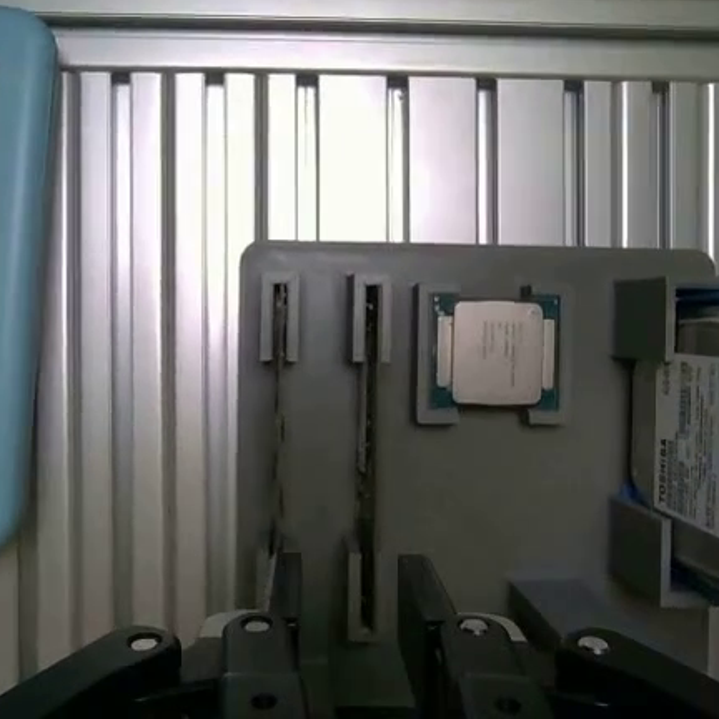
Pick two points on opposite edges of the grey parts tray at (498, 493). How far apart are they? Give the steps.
Actual size ≈ 16.6 cm
Edges: (238, 472), (622, 479)
Size in pixels = sqrt((622 - 238)^2 + (479 - 472)^2) = 384 px
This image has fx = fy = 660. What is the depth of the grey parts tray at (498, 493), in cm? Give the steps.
Depth = focal length * actual size / size in pixels = 660 * 16.6 / 384 = 28.5 cm
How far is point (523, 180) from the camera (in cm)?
28.9
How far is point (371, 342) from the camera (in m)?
0.258
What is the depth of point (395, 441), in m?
0.278
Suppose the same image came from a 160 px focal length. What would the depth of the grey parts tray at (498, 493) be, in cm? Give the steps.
Depth = focal length * actual size / size in pixels = 160 * 16.6 / 384 = 6.9 cm
